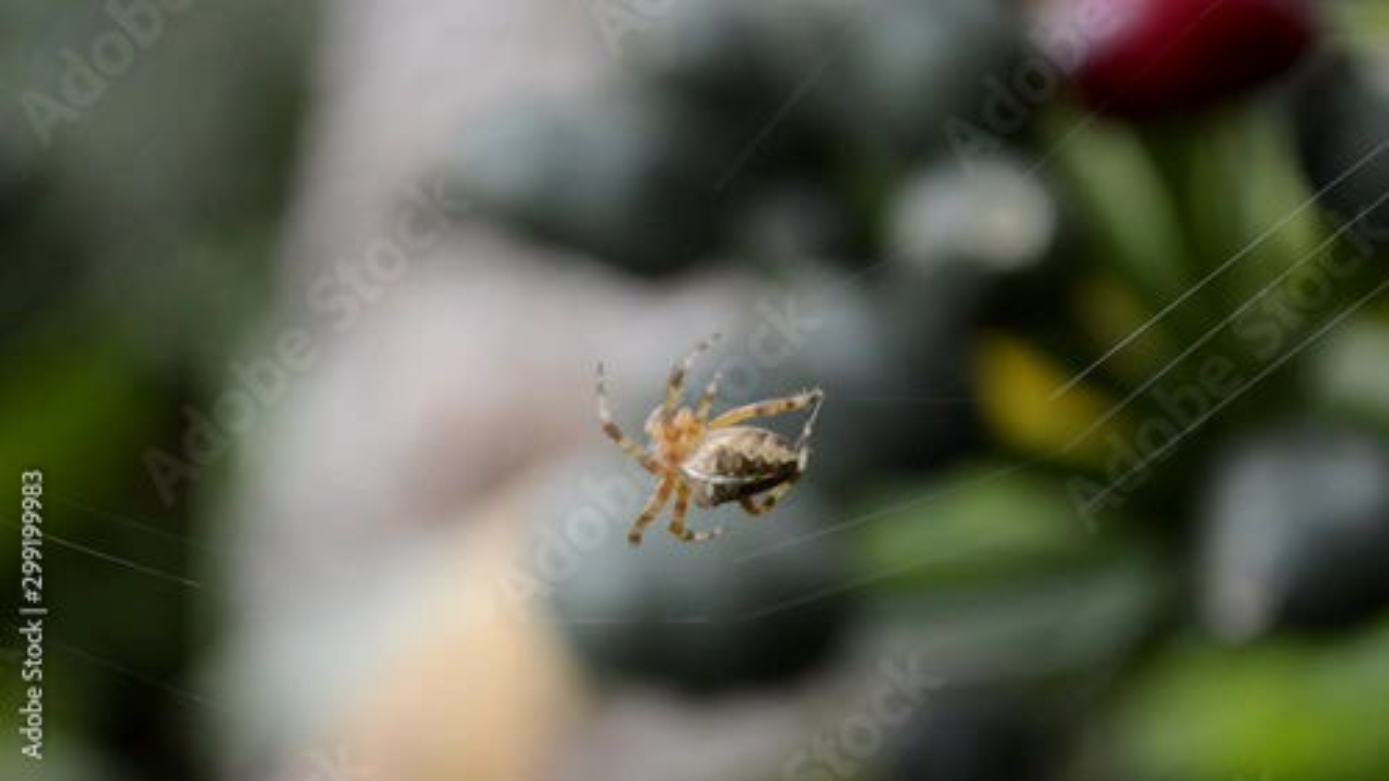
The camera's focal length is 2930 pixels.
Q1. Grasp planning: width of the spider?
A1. 1.5 cm.

